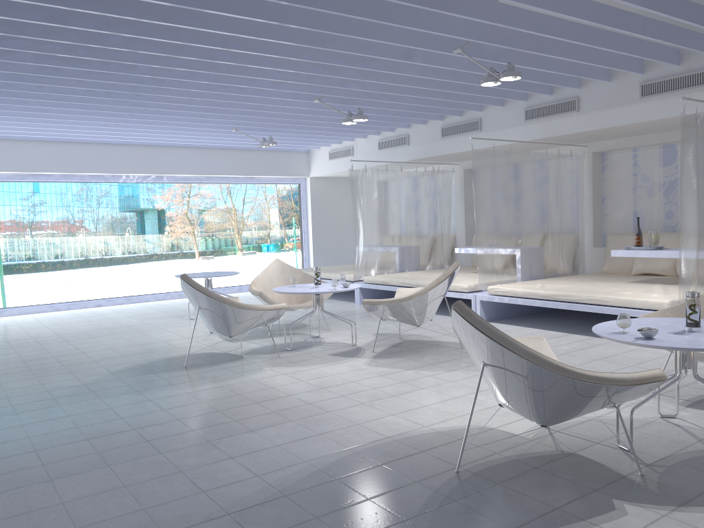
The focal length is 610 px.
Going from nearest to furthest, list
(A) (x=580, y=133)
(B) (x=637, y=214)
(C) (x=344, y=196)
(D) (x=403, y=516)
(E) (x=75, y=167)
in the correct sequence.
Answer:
(D) (x=403, y=516), (A) (x=580, y=133), (B) (x=637, y=214), (E) (x=75, y=167), (C) (x=344, y=196)

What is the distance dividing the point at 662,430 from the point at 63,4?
13.4 ft

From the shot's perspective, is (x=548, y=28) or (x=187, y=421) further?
(x=548, y=28)

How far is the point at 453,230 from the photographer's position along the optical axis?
9.90 meters

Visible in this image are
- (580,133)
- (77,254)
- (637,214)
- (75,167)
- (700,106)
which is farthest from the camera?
(77,254)

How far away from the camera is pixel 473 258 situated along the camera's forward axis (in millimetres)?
9102

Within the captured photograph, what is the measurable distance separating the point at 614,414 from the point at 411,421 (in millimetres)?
1128

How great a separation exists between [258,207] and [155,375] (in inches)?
319

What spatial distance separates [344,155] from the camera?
10.2 metres

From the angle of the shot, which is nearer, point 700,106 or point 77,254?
point 700,106

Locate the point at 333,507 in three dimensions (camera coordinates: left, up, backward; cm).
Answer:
(7, -95, -239)

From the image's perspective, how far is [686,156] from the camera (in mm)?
4728

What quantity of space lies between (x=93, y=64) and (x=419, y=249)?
525cm

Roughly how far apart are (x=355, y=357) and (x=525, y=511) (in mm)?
2860

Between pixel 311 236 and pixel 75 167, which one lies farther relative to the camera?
pixel 311 236

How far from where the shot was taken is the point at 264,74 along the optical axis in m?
5.53

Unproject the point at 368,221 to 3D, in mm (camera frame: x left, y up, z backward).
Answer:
(-234, 597, -8476)

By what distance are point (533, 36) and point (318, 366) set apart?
10.5ft

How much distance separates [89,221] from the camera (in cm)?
1067

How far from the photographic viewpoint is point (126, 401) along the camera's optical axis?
4.01 meters

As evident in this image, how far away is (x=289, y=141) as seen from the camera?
9663 millimetres

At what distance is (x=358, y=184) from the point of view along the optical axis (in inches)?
328

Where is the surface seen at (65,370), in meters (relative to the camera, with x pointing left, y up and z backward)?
(2.34, -0.87, -4.98)
